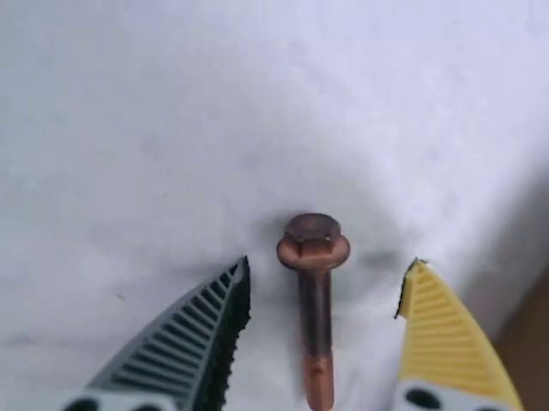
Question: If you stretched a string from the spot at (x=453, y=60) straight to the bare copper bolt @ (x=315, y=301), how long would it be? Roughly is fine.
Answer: Just about 82 millimetres.

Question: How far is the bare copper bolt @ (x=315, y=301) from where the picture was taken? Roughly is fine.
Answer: Estimated at 117 millimetres.

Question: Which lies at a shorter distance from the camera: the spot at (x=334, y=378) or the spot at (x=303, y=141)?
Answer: The nearer one is the spot at (x=303, y=141).

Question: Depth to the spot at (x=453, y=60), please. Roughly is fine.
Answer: Depth: 113 millimetres.

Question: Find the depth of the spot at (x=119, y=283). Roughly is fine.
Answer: Close to 121 millimetres.

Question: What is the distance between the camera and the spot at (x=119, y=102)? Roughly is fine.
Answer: It's roughly 105 millimetres from the lens.

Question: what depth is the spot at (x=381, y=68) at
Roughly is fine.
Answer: It's roughly 112 millimetres from the lens.

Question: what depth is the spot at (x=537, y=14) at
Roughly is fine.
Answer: Estimated at 111 millimetres.

